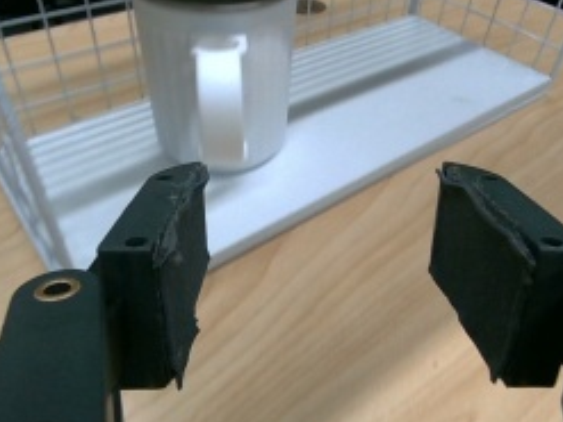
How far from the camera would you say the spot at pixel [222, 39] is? approximately 0.229 meters
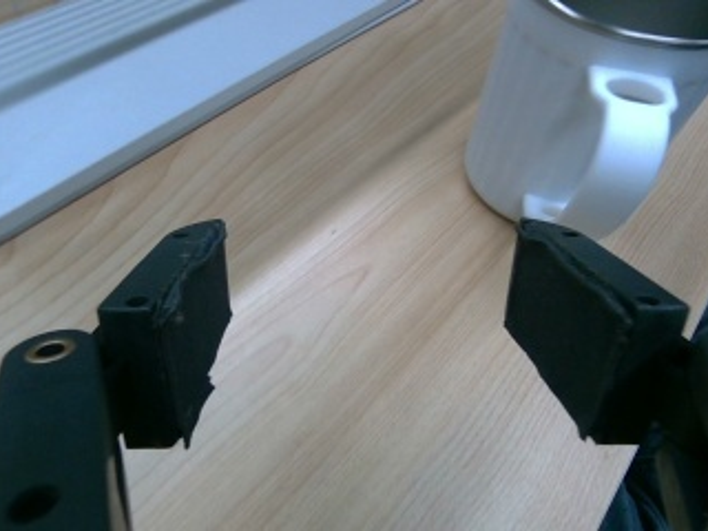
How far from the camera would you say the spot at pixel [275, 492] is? approximately 0.165 meters
